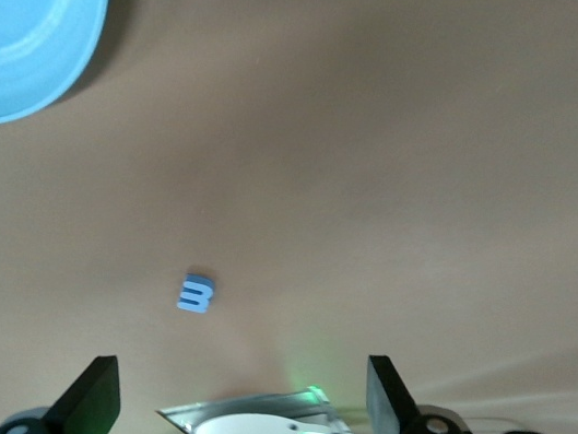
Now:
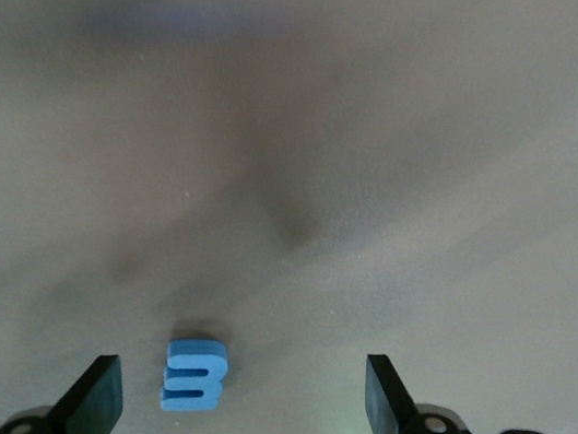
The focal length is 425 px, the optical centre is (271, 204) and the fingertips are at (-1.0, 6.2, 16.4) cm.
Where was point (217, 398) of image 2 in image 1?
[206, 307]
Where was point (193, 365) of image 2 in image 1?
[196, 288]
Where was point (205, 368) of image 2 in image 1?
[202, 291]
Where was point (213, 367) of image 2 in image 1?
[205, 292]
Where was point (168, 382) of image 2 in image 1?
[182, 293]
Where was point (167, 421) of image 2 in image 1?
[178, 313]
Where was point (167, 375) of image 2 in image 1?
[182, 290]
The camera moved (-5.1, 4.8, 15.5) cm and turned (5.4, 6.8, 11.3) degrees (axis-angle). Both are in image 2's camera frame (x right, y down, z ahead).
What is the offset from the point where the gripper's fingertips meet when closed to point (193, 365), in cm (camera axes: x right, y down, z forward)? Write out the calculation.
In image 1: (196, 288)
Lens distortion: small
With the camera's turn undone = (196, 288) rotated by (-5.4, -6.8, -11.3) degrees = (163, 352)
Shift in x = 163 − 193 = -30 px
Pixels from centre = 163 − 271 = -108 px
Depth = (focal length × move right − pixels from centre × move ahead) ÷ shift = (425 × (-5.1) − (-108) × 15.5) ÷ (-30) = (-2167.5 − (-1674)) ÷ (-30) = -493.5 ÷ (-30) = 16.4 cm
Right of the camera = (x − centre x) × depth ÷ focal length = (193 − 271) × 16.4 ÷ 425 = -3.0 cm
Down from the camera = (y − centre y) × depth ÷ focal length = (365 − 204) × 16.4 ÷ 425 = 6.2 cm
From the fingertips = (right, down, depth) − fingertips = (-3.0, 6.2, 16.4) − (-1.0, 6.2, 16.4) = (-2.0, 0.0, 0.0) cm
Between the fingers? maybe
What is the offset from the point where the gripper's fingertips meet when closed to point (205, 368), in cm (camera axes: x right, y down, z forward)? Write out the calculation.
In image 1: (202, 291)
Lens distortion: small
With the camera's turn undone = (202, 291) rotated by (-5.4, -6.8, -11.3) degrees = (170, 354)
Shift in x = 170 − 205 = -35 px
Pixels from centre = 170 − 271 = -101 px
Depth = (focal length × move right − pixels from centre × move ahead) ÷ shift = (425 × (-5.1) − (-101) × 15.5) ÷ (-35) = (-2167.5 − (-1565.5)) ÷ (-35) = -602 ÷ (-35) = 17.2 cm
Right of the camera = (x − centre x) × depth ÷ focal length = (205 − 271) × 17.2 ÷ 425 = -2.7 cm
Down from the camera = (y − centre y) × depth ÷ focal length = (368 − 204) × 17.2 ÷ 425 = 6.6 cm
From the fingertips = (right, down, depth) − fingertips = (-2.7, 6.6, 17.2) − (-1.0, 6.2, 16.4) = (-1.7, 0.4, 0.8) cm
Between the fingers? maybe
